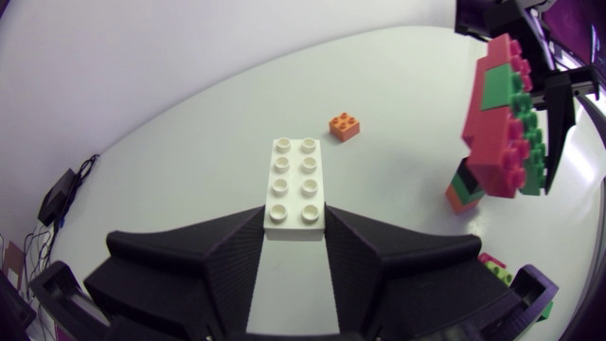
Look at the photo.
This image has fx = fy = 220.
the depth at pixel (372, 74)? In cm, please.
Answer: Approximately 40.9 centimetres.
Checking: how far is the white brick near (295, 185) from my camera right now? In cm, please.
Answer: Approximately 11.9 centimetres.
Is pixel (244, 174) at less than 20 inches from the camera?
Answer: Yes.
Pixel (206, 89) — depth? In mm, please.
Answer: Approximately 558 millimetres.
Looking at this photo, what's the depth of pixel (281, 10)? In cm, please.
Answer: Approximately 52.2 centimetres.
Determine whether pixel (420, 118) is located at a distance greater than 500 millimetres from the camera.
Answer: No.
